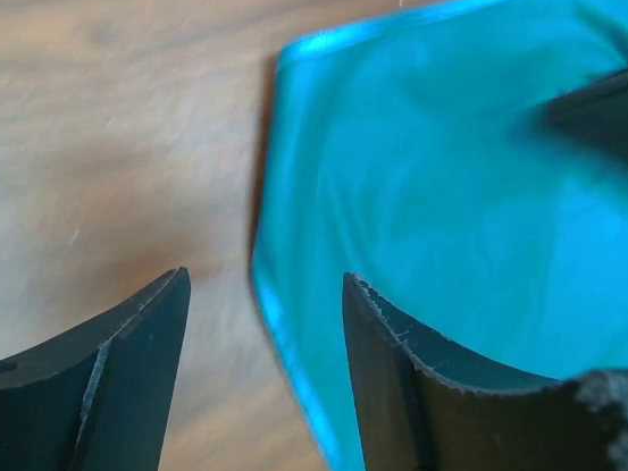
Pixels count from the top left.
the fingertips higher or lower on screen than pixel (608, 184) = lower
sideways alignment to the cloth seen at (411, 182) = right 0.08 meters
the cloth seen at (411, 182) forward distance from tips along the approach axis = 0.10 meters
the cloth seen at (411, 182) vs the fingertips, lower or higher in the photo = higher
